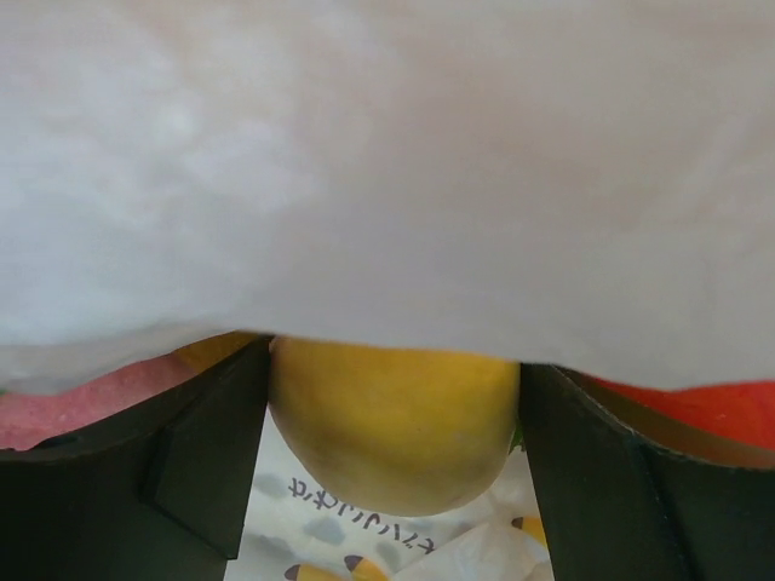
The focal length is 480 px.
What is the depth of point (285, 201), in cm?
15.4
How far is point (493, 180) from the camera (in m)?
0.155
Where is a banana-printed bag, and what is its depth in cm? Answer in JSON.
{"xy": [305, 535], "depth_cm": 20.9}
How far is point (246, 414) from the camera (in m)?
0.121
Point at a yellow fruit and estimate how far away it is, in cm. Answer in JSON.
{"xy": [402, 432], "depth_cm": 11.7}
